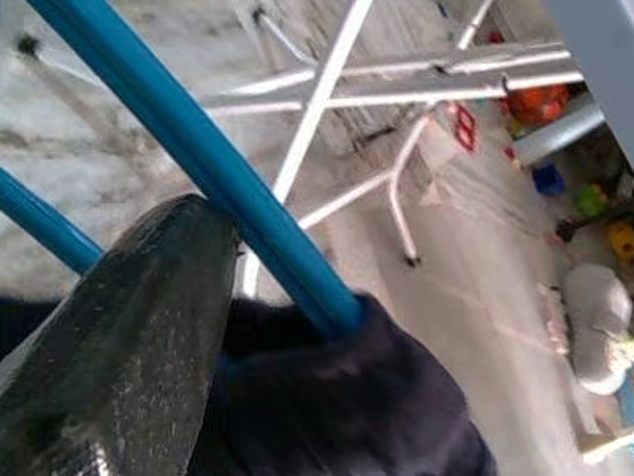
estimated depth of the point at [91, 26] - 90 millimeters
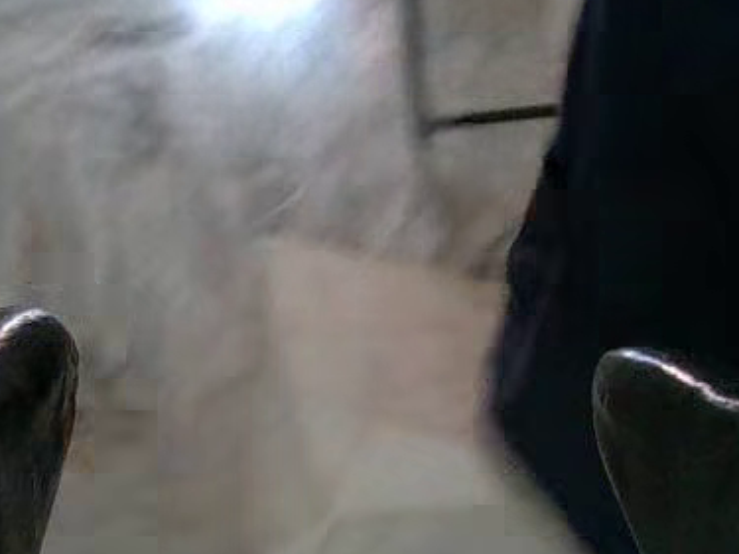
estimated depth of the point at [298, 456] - 837 millimeters
